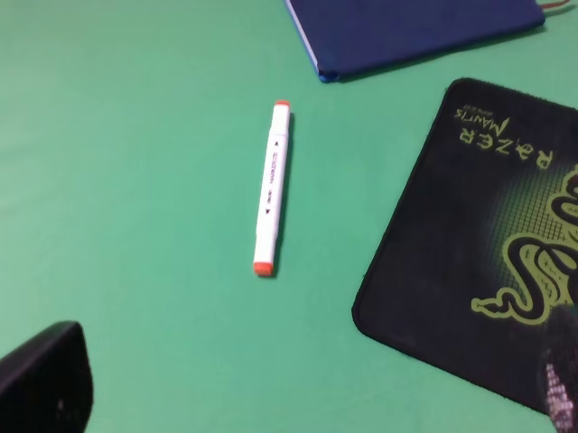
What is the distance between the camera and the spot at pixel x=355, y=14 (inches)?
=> 19.9 inches
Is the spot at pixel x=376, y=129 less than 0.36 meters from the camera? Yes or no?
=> no
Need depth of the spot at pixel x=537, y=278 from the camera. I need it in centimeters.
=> 38.7 centimeters
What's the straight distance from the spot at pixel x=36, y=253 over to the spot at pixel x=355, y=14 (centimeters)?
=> 34.0 centimeters
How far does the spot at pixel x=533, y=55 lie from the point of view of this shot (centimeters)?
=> 49.1 centimeters
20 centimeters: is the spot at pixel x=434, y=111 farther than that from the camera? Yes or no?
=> yes
